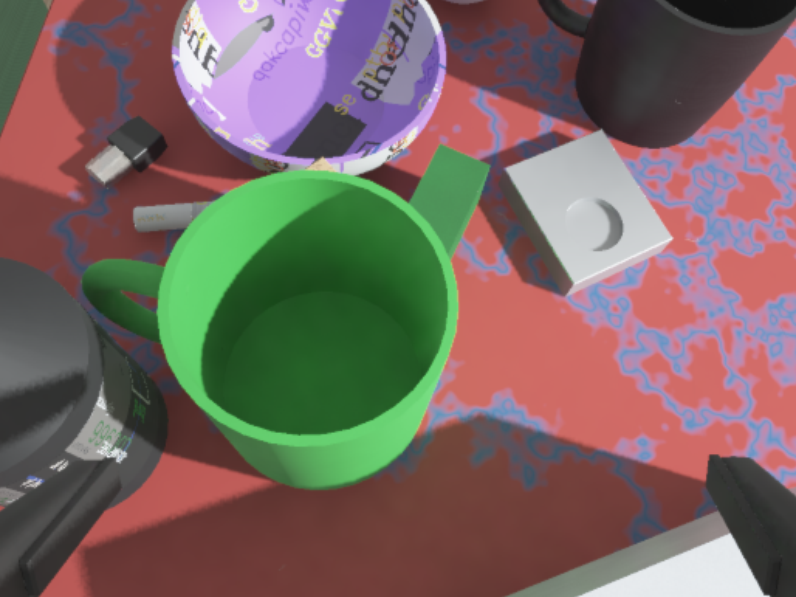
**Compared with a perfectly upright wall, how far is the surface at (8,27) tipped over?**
0°

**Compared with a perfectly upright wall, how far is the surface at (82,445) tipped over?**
0°

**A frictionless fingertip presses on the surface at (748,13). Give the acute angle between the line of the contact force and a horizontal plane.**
2°

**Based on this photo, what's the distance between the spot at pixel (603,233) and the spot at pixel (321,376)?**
0.140 m

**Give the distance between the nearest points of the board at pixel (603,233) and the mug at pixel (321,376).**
0.070 m

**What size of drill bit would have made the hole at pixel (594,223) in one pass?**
0.027 m

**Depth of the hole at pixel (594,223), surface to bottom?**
0.004 m

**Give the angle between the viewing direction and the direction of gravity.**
21°

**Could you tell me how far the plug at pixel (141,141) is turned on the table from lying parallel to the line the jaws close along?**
52°

